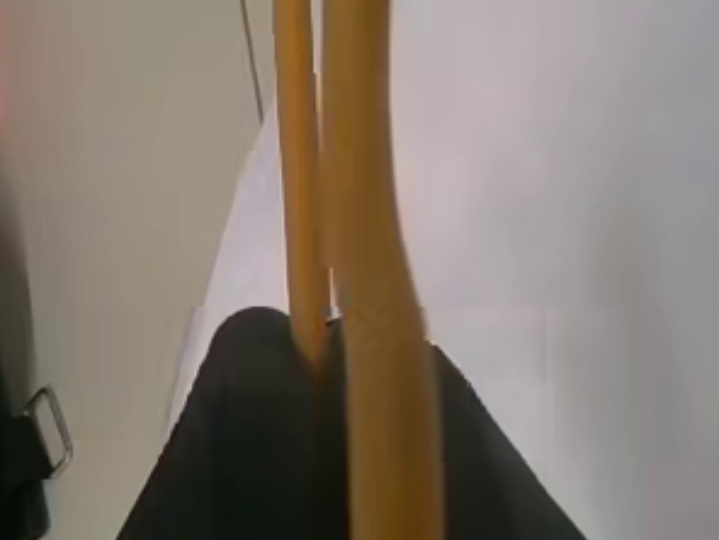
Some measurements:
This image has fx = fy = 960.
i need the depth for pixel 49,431 15.4 inches
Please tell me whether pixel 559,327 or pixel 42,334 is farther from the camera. pixel 42,334
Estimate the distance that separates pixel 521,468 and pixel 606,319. 4.8 inches
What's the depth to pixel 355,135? 2.5 inches
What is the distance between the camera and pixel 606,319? 7.3 inches
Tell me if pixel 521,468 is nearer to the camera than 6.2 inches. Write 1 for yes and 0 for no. 1
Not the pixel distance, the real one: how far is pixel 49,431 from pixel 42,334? 1.7 inches
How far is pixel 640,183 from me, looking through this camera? 7.2 inches
